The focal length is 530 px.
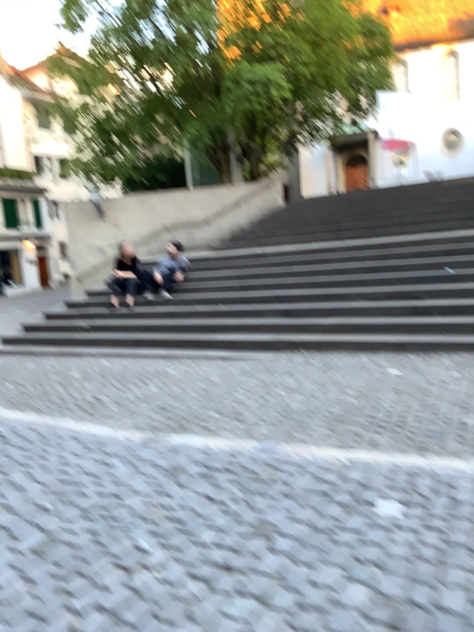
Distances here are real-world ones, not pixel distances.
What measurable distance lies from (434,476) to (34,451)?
2.76 m

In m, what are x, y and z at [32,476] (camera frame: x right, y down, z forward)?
(-1.34, 1.10, 3.44)

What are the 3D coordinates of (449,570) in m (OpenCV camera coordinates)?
(0.85, 1.04, 2.09)

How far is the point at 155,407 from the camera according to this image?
4523 mm

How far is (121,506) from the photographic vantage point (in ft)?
9.32

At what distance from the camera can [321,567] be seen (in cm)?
214

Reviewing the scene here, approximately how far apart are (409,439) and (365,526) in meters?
1.29

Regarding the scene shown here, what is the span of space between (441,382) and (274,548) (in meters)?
2.75

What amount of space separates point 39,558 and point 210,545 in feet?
2.64

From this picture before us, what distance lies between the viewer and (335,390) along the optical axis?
481 centimetres

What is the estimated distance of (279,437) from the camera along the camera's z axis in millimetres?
3748

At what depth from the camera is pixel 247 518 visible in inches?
102

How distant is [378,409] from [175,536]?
2288mm

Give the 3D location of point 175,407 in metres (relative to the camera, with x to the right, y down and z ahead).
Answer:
(-0.52, 0.84, 4.50)

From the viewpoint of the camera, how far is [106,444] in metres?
3.81

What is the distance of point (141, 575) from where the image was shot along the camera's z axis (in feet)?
7.29

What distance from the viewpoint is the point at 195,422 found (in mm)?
4156
